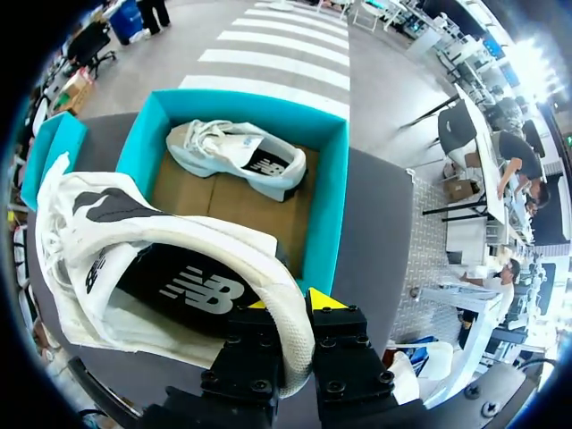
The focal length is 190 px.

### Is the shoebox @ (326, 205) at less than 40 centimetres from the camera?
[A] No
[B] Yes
B

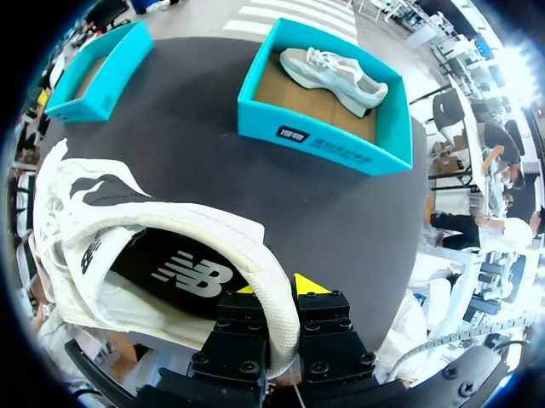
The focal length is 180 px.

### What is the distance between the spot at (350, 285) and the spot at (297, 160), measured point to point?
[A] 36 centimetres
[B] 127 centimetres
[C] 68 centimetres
A

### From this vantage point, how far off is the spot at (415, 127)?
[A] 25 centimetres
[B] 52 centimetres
B

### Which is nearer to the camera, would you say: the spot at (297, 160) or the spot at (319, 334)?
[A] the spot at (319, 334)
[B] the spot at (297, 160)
A

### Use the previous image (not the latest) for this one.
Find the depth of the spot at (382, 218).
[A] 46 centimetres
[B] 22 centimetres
A

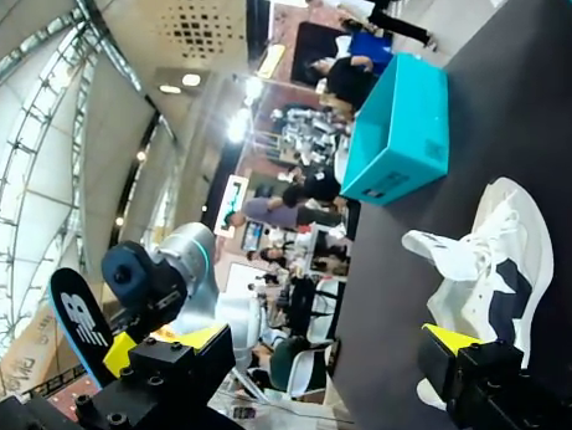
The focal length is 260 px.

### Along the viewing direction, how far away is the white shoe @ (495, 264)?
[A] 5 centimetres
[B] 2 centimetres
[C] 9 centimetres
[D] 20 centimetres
D

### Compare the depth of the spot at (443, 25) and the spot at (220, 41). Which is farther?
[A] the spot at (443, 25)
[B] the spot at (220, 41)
B

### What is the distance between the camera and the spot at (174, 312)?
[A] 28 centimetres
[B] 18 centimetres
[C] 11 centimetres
A

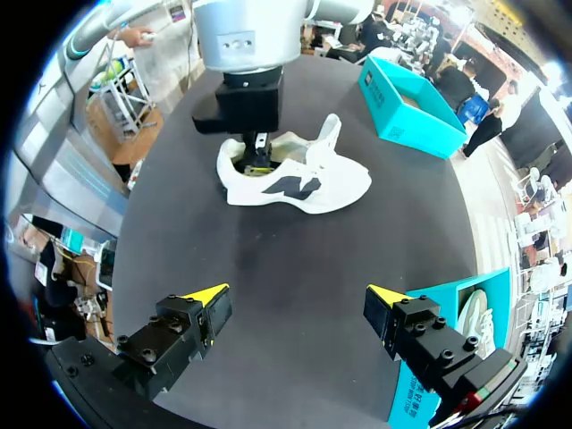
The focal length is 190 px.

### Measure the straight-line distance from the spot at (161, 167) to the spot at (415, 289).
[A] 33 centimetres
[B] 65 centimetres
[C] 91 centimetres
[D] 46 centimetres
B

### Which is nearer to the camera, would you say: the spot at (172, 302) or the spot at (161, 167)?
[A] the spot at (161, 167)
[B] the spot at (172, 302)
B

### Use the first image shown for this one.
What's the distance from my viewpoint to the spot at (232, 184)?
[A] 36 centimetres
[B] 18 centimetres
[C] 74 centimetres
A

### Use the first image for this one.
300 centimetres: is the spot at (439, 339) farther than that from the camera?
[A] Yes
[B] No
B

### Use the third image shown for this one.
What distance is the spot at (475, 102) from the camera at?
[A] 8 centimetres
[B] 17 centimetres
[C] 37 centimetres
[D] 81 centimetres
C

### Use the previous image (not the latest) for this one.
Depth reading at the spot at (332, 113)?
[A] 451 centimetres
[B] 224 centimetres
A

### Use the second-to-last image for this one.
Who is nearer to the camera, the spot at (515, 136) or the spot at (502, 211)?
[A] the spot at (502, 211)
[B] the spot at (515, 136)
A

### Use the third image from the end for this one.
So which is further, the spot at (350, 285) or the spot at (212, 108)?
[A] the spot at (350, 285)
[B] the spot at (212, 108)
A

